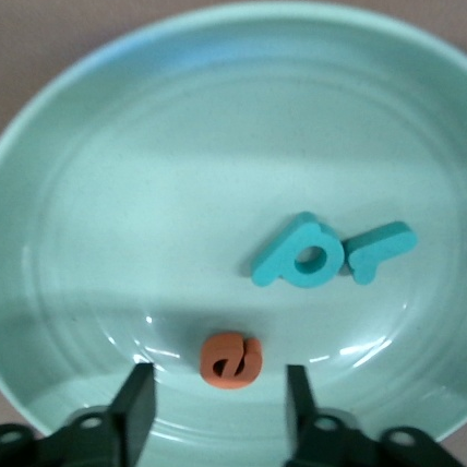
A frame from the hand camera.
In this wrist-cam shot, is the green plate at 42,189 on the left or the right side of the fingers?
Left
